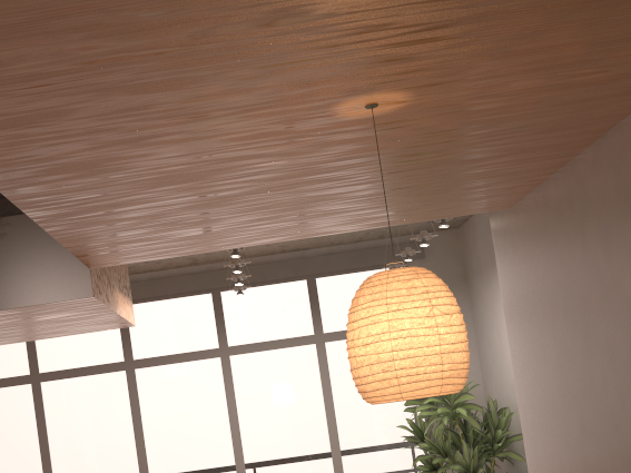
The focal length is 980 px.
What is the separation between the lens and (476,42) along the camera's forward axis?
10.2ft

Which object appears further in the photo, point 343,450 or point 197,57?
point 343,450

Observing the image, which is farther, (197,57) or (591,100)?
(591,100)

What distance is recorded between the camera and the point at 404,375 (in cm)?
321

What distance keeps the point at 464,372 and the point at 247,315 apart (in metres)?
7.21

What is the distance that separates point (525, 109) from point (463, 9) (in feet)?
4.00

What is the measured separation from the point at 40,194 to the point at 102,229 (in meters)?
0.91

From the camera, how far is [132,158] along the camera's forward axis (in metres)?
3.71

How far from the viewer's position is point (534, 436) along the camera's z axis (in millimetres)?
6163

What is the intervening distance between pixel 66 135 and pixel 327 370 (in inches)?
289

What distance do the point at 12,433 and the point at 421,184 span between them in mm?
6646

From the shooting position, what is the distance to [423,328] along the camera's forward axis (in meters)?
3.22

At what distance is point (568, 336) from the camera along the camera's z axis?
5.35m

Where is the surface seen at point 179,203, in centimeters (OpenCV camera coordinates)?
(-63, -15, 458)

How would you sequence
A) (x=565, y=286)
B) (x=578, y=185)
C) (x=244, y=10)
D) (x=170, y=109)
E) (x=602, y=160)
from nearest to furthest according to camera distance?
(x=244, y=10) < (x=170, y=109) < (x=602, y=160) < (x=578, y=185) < (x=565, y=286)

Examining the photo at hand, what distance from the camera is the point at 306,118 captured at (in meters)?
3.57

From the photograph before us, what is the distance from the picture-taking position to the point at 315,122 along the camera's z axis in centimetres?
365

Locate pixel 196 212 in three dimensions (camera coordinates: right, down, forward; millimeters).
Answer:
(-582, -119, 4827)

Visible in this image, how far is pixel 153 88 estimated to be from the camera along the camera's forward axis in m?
2.99

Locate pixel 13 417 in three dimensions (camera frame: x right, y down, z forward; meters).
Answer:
(-3.20, 1.90, 10.06)

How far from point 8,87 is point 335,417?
26.0 ft

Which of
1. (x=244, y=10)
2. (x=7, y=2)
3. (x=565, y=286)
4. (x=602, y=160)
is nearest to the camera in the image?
(x=7, y=2)

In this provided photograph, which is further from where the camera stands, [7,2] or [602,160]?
[602,160]
